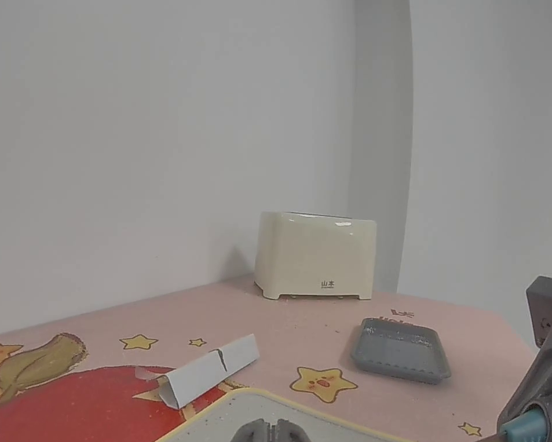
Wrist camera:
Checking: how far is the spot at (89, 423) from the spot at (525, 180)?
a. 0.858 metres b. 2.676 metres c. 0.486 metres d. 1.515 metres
d. 1.515 metres
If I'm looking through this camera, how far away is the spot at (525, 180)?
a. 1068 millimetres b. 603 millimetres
a. 1068 millimetres
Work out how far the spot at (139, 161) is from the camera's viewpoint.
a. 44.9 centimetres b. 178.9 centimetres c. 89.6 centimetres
a. 44.9 centimetres
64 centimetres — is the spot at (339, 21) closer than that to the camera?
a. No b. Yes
a. No
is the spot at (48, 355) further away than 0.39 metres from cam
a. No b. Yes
a. No
